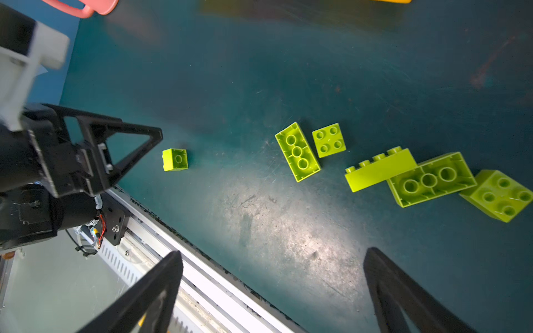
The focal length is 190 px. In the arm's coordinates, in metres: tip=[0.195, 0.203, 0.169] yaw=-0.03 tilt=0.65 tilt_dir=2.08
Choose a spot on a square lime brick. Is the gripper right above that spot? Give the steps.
Square lime brick: at (328, 139)
Where the gripper would land: (314, 213)
Offset right in the image ≈ 0.019 m
Offset up in the image ≈ 0.087 m
Image right, in the arm's axes = (cos(yaw), sin(yaw)) = (cos(-0.03), sin(-0.03)) = (1.000, -0.030)
Image up, in the arm's axes = (-sin(yaw), cos(yaw)) = (0.030, 1.000)
Move = offset right · image right + offset up · image up = 0.019 · (1.000, -0.030) + 0.087 · (0.030, 1.000) = (0.022, 0.086) m
Target = tip + move = (0.195, 0.203) + (0.022, 0.086) = (0.217, 0.289) m
Length of the move = √(0.022² + 0.086²) = 0.089 m
Lined up (within 0.02 m)? 0.089 ≥ 0.02, so no
